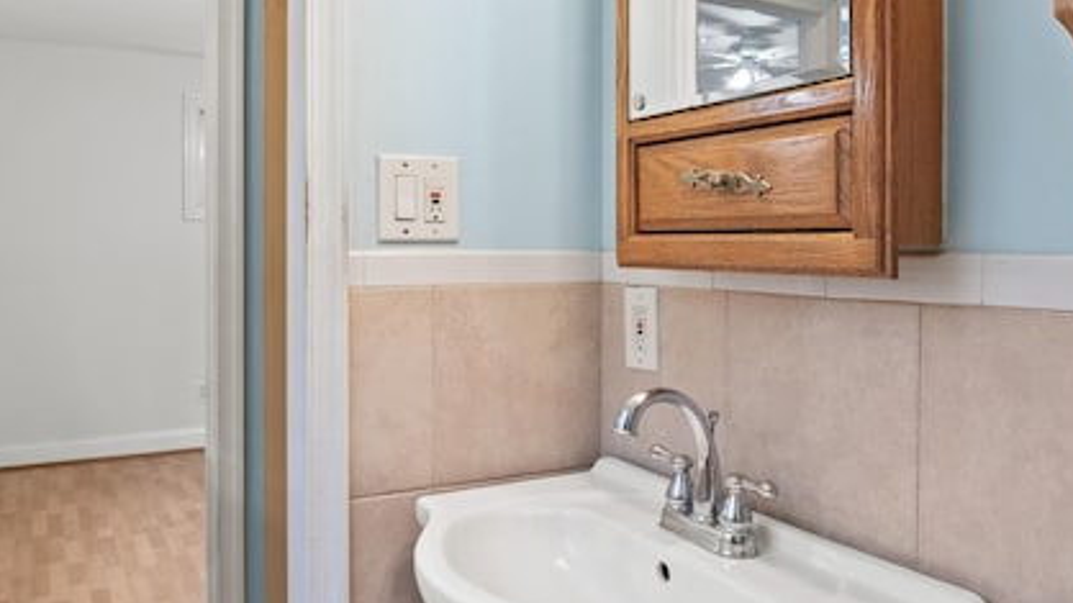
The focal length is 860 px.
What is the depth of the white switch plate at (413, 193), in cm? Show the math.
Edge pixels: (417, 154), (417, 242)
Actual size ≈ 12.9 cm
Size in pixels = 242 - 154 = 88 px
Distance = focal length × actual size / size in pixels = 860 × 12.9 / 88 = 126.1 cm
